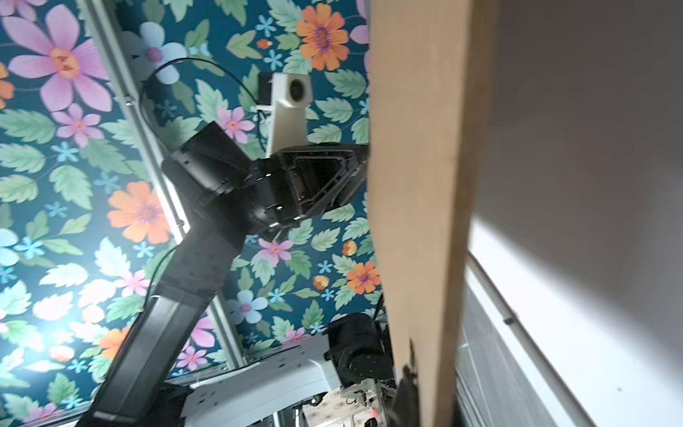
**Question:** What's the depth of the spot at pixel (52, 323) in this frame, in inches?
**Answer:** 33.7

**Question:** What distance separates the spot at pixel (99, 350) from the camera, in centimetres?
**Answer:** 89.7

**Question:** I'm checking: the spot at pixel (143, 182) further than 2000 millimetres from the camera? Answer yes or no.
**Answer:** no

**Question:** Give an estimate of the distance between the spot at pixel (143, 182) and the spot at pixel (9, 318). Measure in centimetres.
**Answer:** 35.7

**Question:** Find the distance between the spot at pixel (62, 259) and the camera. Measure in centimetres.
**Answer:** 79.7

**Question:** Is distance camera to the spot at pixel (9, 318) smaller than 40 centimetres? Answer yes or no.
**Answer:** no

